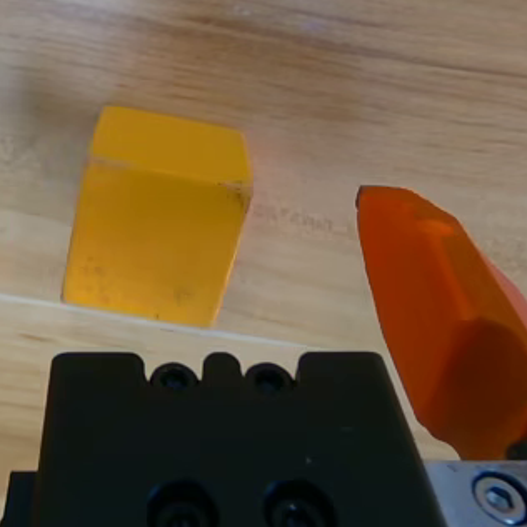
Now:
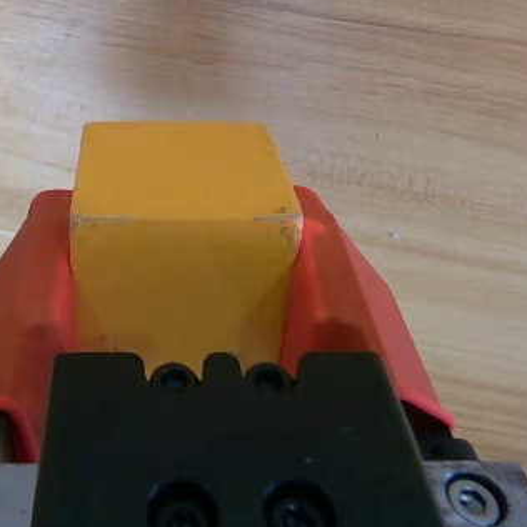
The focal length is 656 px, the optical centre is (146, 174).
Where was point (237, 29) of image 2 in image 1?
[323, 78]
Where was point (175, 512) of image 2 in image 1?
on the gripper
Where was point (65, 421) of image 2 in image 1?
on the gripper
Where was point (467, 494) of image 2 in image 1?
on the gripper
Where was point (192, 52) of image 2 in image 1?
[268, 105]
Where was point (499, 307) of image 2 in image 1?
out of view
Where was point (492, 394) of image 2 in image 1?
out of view
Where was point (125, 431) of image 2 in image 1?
on the gripper
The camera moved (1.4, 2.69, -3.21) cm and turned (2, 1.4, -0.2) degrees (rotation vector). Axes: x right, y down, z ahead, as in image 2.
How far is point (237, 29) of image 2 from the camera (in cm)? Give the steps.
In image 1: (323, 78)
Lens distortion: small
Without the rotation = (323, 78) rotated by (-2, -1.4, 0.2) degrees = (305, 102)
Disparity in y = 102 - 29 = 73 px
Pixels from centre = 102 - 174 = -72 px
Depth = (focal length * move down - pixels from centre * move ahead) / disparity = (656 * 2.69 - (-72) * (-3.21)) / 73 = (1764.64 - 231.12) / 73 = 1533.52 / 73 = 21.0 cm
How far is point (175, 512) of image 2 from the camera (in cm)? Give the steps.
In image 1: it moves with the camera, so can't triangulate
Estimated depth ~ 7.0 cm
